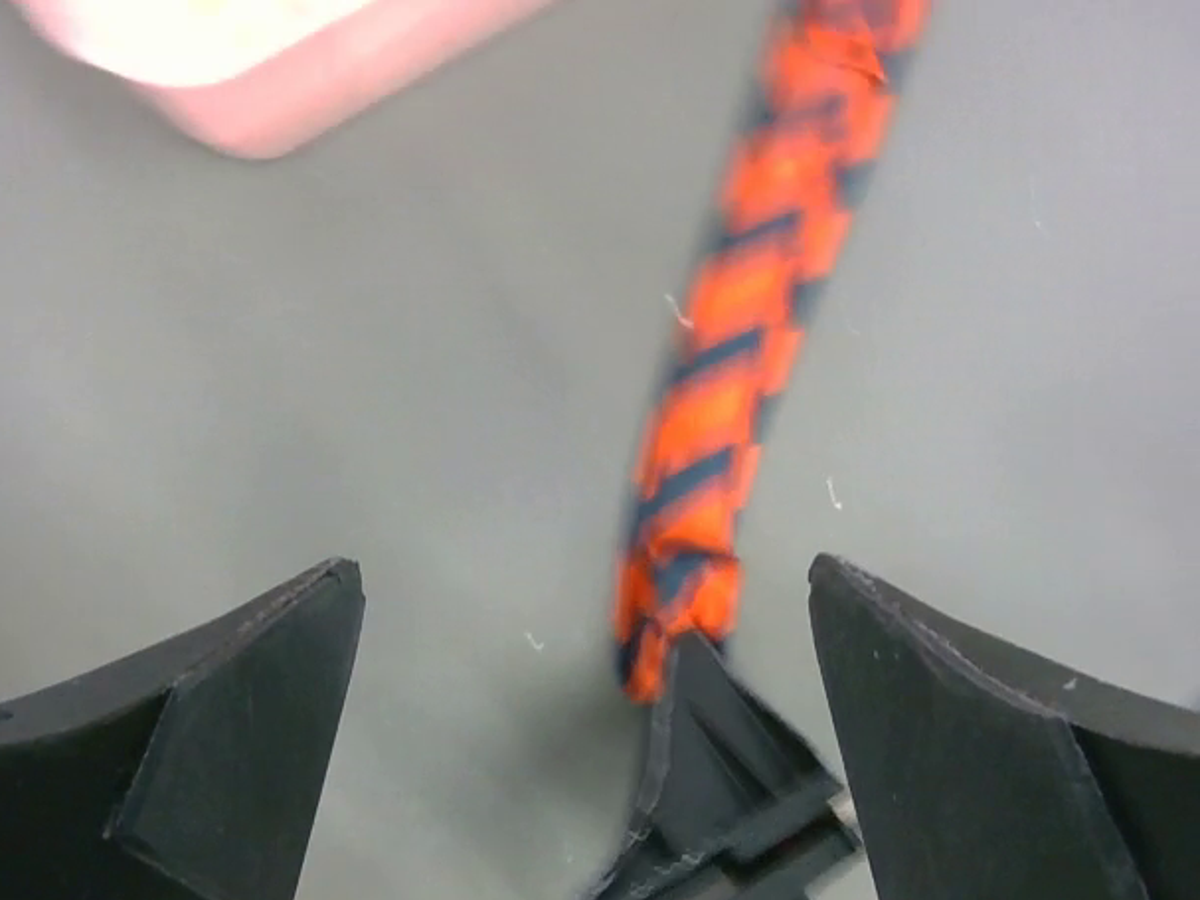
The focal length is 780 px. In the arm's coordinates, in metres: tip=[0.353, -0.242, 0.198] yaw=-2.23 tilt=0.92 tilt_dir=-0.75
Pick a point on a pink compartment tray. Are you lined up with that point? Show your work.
Pink compartment tray: pixel (254, 74)
Where the gripper would land if lowered straight down: (537, 537)
Error right in the image ≈ -0.100 m
Error up in the image ≈ 0.162 m
Image right, in the arm's axes = (cos(yaw), sin(yaw)) = (cos(-2.23), sin(-2.23)) = (-0.612, -0.790)
Image up, in the arm's axes = (-sin(yaw), cos(yaw)) = (0.790, -0.612)
Move = error right * image right + error up * image up = -0.100 * (-0.612, -0.790) + 0.162 * (0.790, -0.612) = (0.189, -0.020) m
Target = tip + move = (0.353, -0.242) + (0.189, -0.020) = (0.542, -0.262) m
Length of the move = sqrt(0.189^2 + (-0.020)^2) = 0.190 m
Lined up (within 0.02 m)? 0.190 >= 0.02, so no
